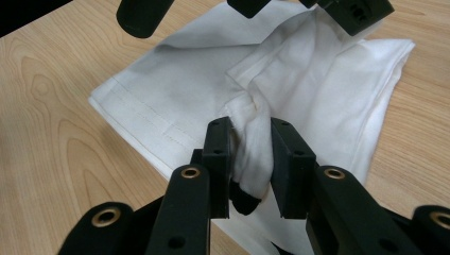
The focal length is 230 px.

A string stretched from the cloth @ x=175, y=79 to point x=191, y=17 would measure 0.105 m.
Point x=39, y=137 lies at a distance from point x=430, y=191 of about 0.276 m.
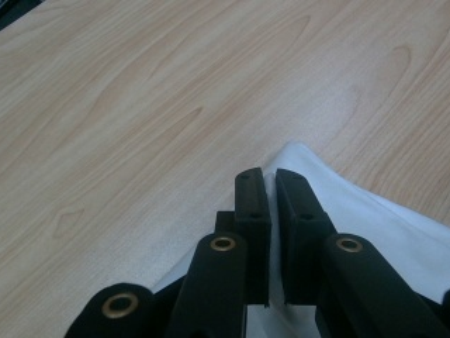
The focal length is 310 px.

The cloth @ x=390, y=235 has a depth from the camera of 0.128 m.
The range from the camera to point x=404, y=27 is 0.186 m.
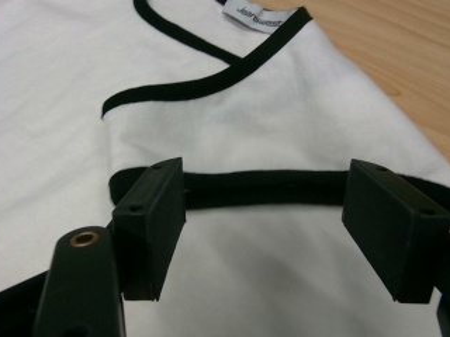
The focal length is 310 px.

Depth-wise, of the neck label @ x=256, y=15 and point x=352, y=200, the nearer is point x=352, y=200.
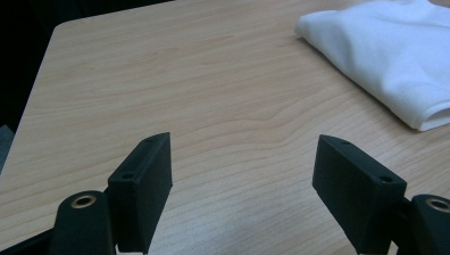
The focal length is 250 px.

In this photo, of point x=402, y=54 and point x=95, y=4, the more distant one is point x=95, y=4.
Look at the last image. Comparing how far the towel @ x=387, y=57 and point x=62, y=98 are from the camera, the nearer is the towel @ x=387, y=57.
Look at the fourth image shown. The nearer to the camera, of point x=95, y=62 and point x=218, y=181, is point x=218, y=181.
